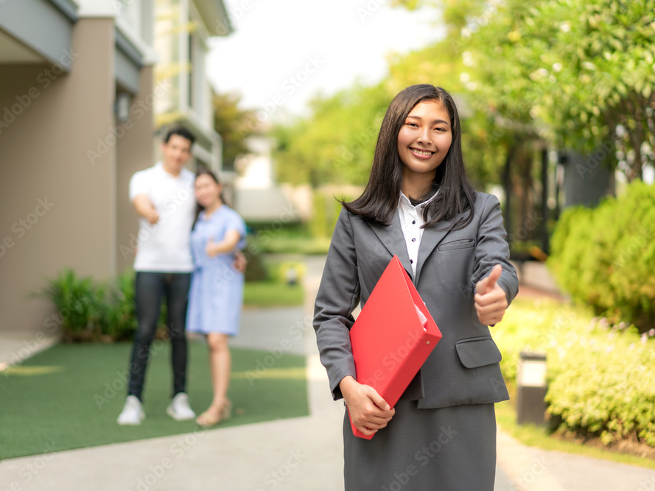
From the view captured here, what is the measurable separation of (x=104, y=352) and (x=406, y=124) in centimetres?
614

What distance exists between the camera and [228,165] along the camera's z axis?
32566 millimetres

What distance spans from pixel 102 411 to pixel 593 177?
7032mm

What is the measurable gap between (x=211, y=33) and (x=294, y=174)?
30.7 m

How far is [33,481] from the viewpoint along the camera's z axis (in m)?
3.57

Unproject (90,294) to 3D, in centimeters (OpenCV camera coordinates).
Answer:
(-274, 56, 779)

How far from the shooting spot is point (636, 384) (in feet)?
13.4

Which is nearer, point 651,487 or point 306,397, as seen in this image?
point 651,487

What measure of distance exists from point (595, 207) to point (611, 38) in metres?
3.82

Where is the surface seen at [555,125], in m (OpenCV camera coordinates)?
(2.16, -1.14, 6.38)

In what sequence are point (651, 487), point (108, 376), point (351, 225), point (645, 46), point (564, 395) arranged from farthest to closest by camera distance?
point (108, 376) → point (645, 46) → point (564, 395) → point (651, 487) → point (351, 225)

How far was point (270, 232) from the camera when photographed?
3063 cm

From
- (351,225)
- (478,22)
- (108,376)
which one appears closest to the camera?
(351,225)

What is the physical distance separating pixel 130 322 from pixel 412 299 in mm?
6810

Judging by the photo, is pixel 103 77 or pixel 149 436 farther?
pixel 103 77

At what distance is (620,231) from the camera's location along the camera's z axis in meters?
5.54

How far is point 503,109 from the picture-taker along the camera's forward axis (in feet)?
26.5

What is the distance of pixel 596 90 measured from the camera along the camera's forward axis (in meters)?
5.19

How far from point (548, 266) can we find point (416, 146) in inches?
247

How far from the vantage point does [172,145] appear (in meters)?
4.86

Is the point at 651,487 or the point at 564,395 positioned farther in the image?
the point at 564,395

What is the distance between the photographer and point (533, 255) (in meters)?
13.9

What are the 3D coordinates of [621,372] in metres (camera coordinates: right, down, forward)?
(1.84, 0.80, 4.23)
